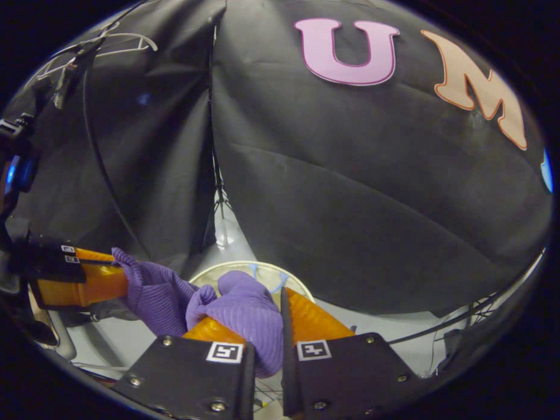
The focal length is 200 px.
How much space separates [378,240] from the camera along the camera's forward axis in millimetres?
445

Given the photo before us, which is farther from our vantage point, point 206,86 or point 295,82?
point 206,86

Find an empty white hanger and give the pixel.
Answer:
(121, 43)

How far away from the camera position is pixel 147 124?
1.220ft

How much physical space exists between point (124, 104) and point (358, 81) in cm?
56.3

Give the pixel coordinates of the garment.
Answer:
(247,310)

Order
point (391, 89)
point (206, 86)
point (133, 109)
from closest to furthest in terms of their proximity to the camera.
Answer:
point (391, 89)
point (133, 109)
point (206, 86)

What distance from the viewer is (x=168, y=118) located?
415 mm

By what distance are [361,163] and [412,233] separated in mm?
233

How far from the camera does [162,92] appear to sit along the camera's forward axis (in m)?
0.359

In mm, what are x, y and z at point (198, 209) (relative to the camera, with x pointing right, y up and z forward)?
(-267, 4, 586)

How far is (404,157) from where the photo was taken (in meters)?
0.339

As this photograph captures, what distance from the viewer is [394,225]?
40.8cm

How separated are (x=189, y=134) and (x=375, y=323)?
0.982 m

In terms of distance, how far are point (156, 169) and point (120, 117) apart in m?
0.208

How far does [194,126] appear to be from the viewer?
0.489 metres

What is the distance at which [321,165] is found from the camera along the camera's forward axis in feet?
1.442

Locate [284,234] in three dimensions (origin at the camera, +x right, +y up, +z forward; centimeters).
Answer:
(1.5, -8.5, 58.3)

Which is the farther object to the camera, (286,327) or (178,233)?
(178,233)
